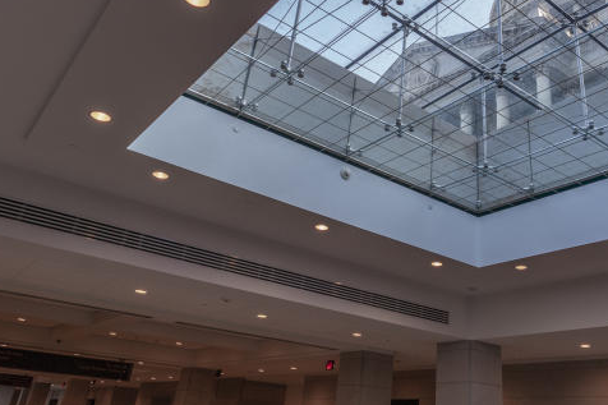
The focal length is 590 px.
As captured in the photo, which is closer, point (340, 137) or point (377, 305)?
point (340, 137)

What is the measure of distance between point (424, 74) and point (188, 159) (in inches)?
106

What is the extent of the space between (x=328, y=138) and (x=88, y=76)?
325 centimetres

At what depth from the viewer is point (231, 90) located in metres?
6.74

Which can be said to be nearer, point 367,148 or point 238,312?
point 367,148

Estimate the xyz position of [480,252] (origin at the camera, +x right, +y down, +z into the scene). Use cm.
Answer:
(277, 77, 908)

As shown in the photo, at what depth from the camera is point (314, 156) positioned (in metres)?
7.65

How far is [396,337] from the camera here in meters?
11.4

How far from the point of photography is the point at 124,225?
782 centimetres

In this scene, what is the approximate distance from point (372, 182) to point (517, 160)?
6.51 ft

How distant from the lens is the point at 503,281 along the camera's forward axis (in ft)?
32.0

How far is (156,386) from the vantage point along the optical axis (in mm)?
27280

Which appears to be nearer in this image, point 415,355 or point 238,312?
point 238,312

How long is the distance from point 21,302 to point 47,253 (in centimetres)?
750

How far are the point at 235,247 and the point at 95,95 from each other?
3.69 m

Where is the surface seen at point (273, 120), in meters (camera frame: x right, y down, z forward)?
(-0.33, -1.00, 7.25)

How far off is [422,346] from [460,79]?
24.7 ft

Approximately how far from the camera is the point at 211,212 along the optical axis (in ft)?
26.1

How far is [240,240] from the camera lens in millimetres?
8623

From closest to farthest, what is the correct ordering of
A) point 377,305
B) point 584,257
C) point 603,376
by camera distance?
point 584,257 → point 377,305 → point 603,376

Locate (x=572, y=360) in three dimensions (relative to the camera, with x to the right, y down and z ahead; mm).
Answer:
(6130, 3603, 13196)

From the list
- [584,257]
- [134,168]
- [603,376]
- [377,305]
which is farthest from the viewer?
[603,376]

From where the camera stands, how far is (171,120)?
6.57 m
